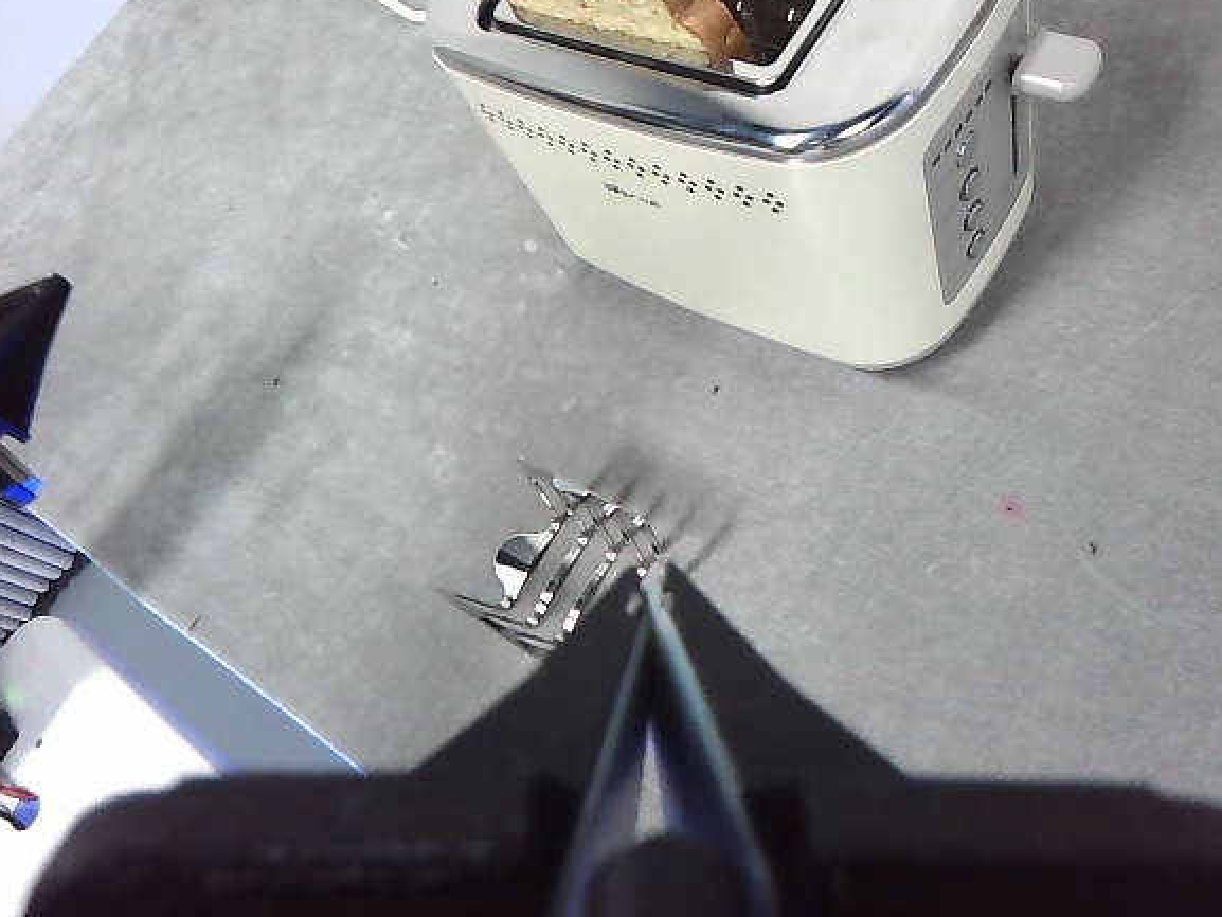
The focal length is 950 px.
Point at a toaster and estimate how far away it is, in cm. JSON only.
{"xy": [820, 191], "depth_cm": 34.4}
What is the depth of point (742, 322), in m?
0.49
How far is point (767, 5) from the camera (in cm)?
36.3
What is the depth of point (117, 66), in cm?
85.6
